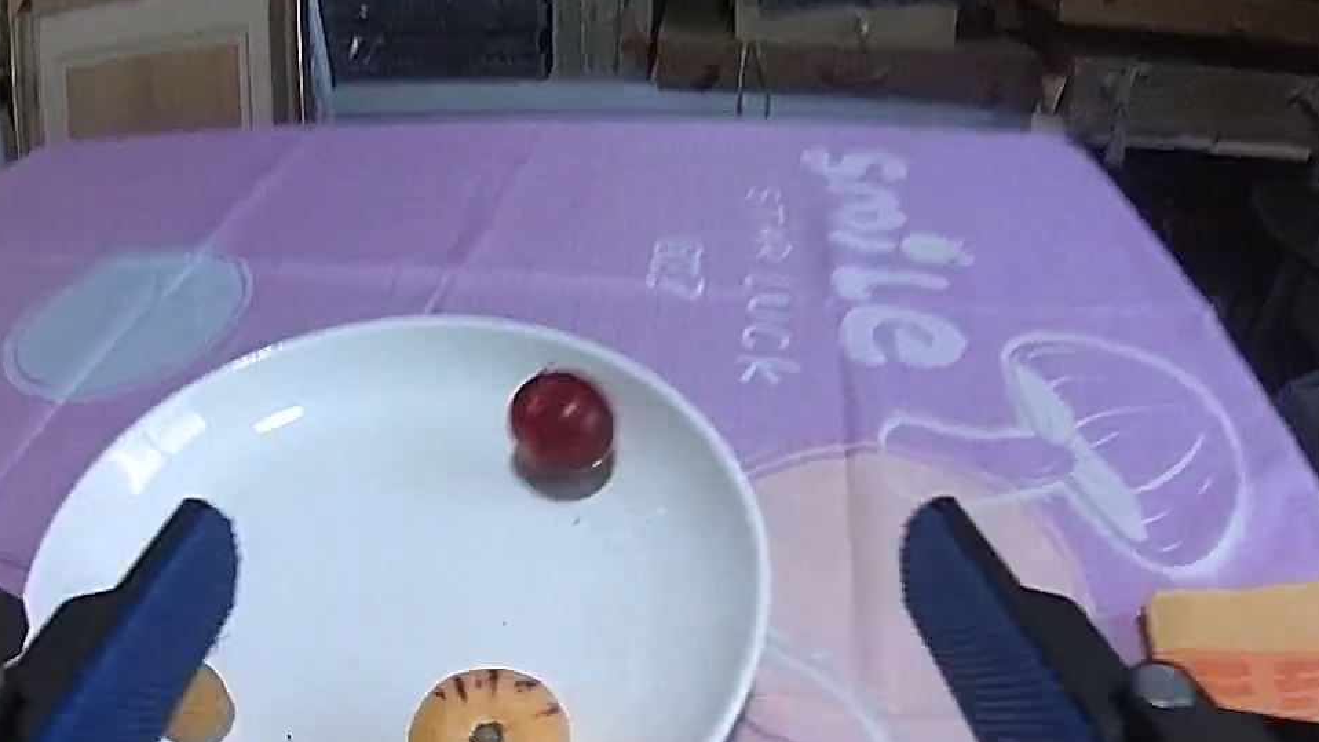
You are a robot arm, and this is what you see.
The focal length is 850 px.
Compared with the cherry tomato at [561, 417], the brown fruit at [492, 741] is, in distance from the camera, closer.
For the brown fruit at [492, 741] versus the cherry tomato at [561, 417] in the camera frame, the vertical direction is down.
